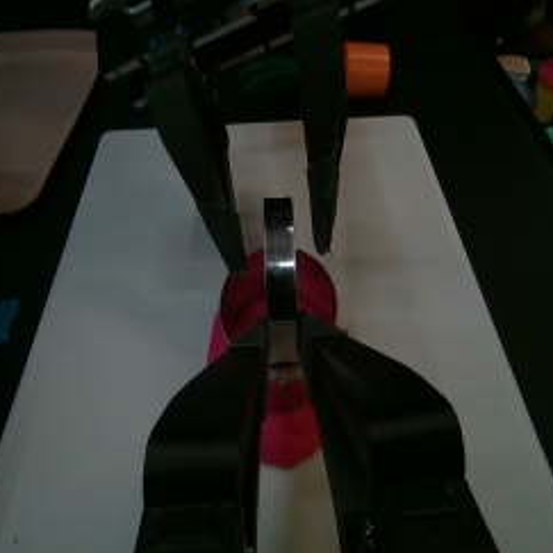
Looking at the surface at x=426, y=180 and the surface at x=44, y=287, what sits nearer the lens is the surface at x=44, y=287.
The distance from the surface at x=92, y=73 to the surface at x=53, y=440 is 0.282 meters.
Seen from the camera, of the surface at x=367, y=265 and the surface at x=458, y=378 the further one is the surface at x=367, y=265.
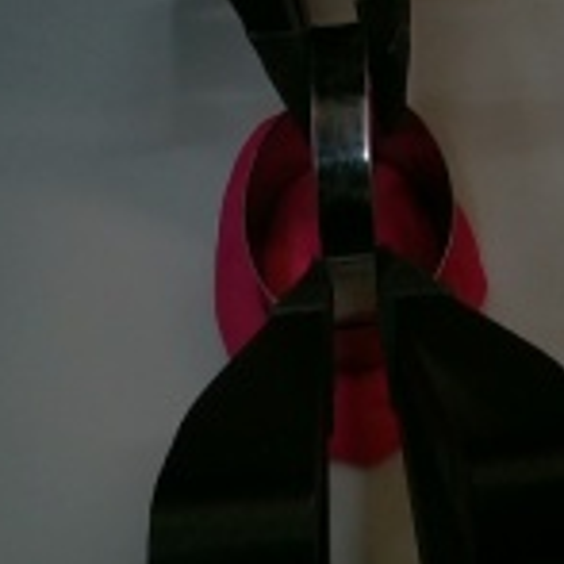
Looking at the surface at x=166, y=59 and the surface at x=90, y=458, what sits nearer the lens is the surface at x=90, y=458.
The distance from the surface at x=90, y=458 to the surface at x=9, y=51 is 0.097 meters.
Seen from the camera, of the surface at x=385, y=404 and the surface at x=251, y=124 the further one is the surface at x=251, y=124.
